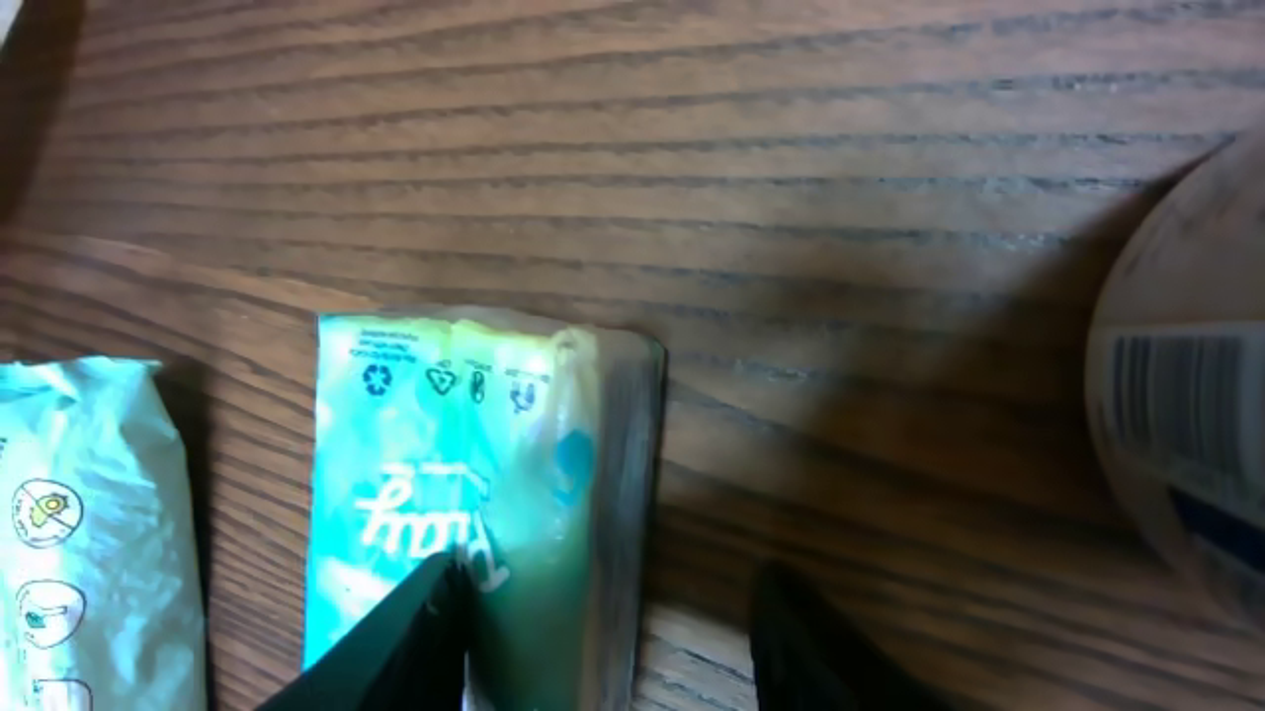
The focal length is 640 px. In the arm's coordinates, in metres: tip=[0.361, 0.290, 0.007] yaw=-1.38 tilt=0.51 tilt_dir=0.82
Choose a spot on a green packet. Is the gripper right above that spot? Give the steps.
Green packet: at (473, 494)
Where the gripper would land: (625, 587)
Offset right in the image: about -0.016 m
Offset up in the image: about 0.016 m
Image right, in the arm's axes = (cos(yaw), sin(yaw)) = (cos(-1.38), sin(-1.38)) = (0.190, -0.982)
Image up, in the arm's axes = (-sin(yaw), cos(yaw)) = (0.982, 0.190)
Move = offset right * image right + offset up * image up = -0.016 * (0.190, -0.982) + 0.016 * (0.982, 0.190) = (0.013, 0.019) m
New position = tip + move = (0.361, 0.290) + (0.013, 0.019) = (0.374, 0.309) m
Distance to move = sqrt(0.013^2 + 0.019^2) = 0.023 m
Lined up (within 0.02 m)? 0.023 >= 0.02, so no
